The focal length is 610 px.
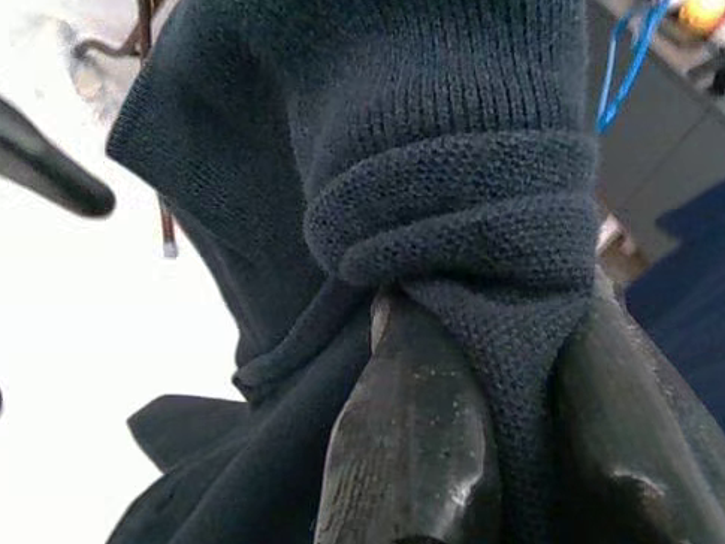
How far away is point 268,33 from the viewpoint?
3.51 inches

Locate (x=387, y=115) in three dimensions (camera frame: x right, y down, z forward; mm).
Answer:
(3, -19, 72)

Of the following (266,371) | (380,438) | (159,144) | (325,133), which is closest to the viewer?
(380,438)

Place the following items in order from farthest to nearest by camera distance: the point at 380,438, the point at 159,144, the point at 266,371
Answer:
1. the point at 266,371
2. the point at 159,144
3. the point at 380,438

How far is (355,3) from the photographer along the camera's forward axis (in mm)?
78

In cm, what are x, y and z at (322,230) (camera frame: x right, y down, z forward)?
(-0.5, -0.5, 7.6)

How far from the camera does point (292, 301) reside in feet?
0.453

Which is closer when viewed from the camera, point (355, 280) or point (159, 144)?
point (355, 280)

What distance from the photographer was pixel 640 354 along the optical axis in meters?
0.059

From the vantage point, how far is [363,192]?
0.230 ft

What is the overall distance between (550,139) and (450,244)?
0.055ft

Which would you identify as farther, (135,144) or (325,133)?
(135,144)

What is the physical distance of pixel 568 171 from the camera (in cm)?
6.8

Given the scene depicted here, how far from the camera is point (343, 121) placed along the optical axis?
0.253 ft

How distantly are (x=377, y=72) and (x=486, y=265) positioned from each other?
29 mm

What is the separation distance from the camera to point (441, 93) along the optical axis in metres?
0.069

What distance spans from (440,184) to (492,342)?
18 mm

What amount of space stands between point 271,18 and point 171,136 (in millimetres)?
38

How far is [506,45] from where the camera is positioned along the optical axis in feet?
0.230

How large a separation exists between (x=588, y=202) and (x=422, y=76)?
2.4cm

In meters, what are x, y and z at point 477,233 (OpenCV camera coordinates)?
(0.012, -0.004, 0.064)

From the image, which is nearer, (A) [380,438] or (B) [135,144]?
(A) [380,438]
